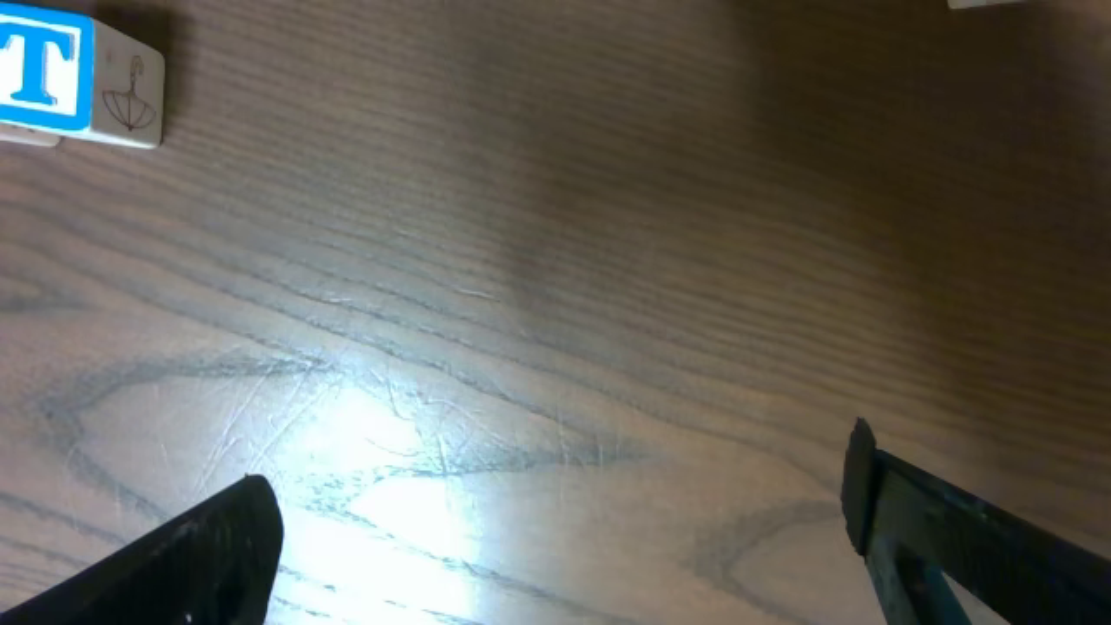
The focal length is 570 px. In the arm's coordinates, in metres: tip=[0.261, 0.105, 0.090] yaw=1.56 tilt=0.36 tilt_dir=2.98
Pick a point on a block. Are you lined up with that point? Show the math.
Block: at (82, 77)
Going straight down, the gripper lands at: (533, 388)
Offset right in the image: about -0.120 m
Offset up in the image: about 0.091 m
Image right, in the arm's axes = (cos(yaw), sin(yaw)) = (cos(1.56), sin(1.56)) = (0.011, 1.000)
Image up, in the arm's axes = (-sin(yaw), cos(yaw)) = (-1.000, 0.011)
Move = offset right * image right + offset up * image up = -0.120 * (0.011, 1.000) + 0.091 * (-1.000, 0.011) = (-0.092, -0.119) m
Goal = tip + move = (0.261, 0.105) + (-0.092, -0.119) = (0.169, -0.014) m
Distance to move = sqrt((-0.092)^2 + (-0.119)^2) = 0.150 m
Lined up (within 0.02 m)? 0.150 >= 0.02, so no
